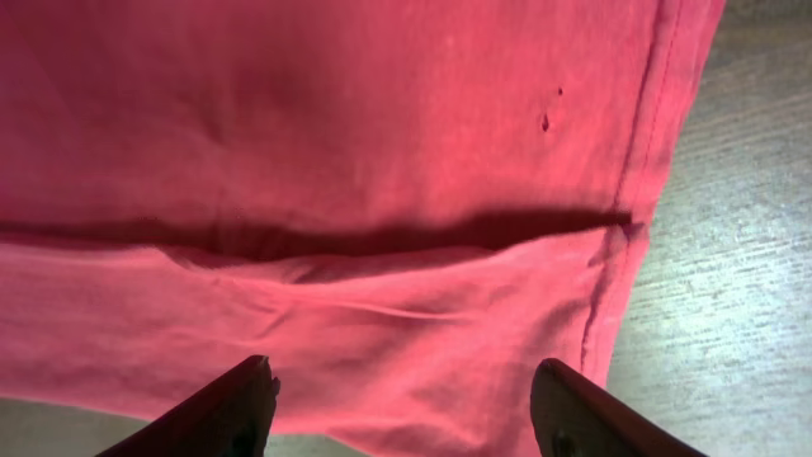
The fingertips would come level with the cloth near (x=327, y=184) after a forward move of 0.082 m.
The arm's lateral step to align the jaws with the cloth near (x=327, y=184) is 0.030 m to the left.
